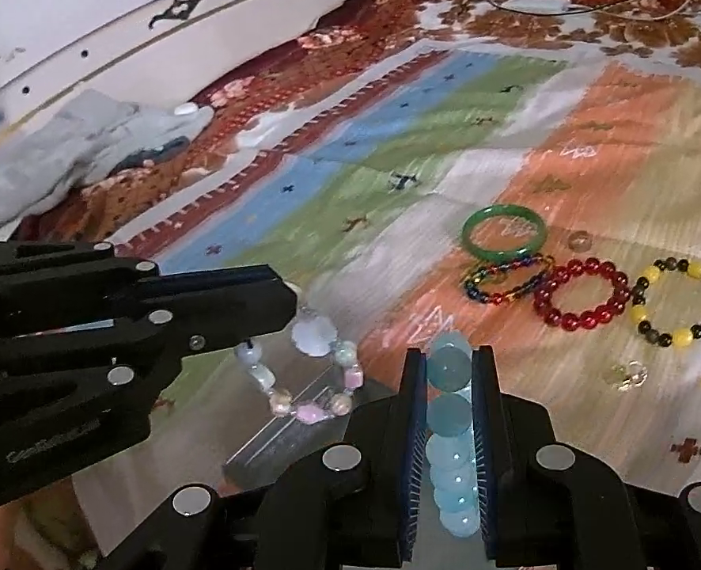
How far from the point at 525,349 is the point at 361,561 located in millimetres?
263

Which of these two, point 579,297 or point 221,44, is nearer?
point 579,297

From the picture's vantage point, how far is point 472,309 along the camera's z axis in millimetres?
347

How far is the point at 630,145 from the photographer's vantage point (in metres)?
0.444

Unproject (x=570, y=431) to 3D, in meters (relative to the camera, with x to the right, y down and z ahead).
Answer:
(0.123, 0.088, 0.252)

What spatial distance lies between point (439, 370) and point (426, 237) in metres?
0.314

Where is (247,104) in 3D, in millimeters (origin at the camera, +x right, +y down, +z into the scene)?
(-195, -314, 816)

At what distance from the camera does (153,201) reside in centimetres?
62.3

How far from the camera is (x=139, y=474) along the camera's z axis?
0.995ft

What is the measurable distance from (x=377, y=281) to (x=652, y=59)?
589 mm

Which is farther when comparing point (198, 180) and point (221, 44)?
point (221, 44)

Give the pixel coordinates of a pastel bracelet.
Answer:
(308,374)

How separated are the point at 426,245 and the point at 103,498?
33.0 cm

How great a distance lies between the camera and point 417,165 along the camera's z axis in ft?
1.656

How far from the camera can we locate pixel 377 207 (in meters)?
0.478

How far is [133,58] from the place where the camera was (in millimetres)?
885

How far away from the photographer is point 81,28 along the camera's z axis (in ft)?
2.622

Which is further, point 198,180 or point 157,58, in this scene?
point 157,58
